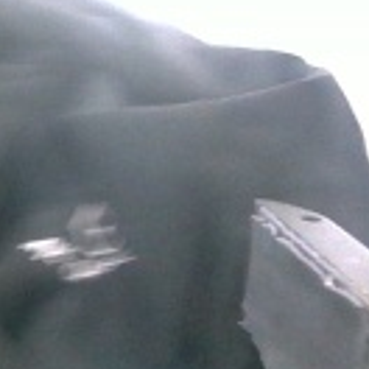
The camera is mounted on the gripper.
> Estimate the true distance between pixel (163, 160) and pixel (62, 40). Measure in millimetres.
about 72 millimetres
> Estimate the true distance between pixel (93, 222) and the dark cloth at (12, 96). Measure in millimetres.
about 64 millimetres
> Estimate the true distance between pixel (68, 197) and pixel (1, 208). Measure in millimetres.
about 21 millimetres
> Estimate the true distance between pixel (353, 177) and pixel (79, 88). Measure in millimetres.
about 89 millimetres
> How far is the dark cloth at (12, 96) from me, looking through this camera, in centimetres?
about 20.4 centimetres
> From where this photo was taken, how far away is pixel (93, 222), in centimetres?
about 16.9 centimetres
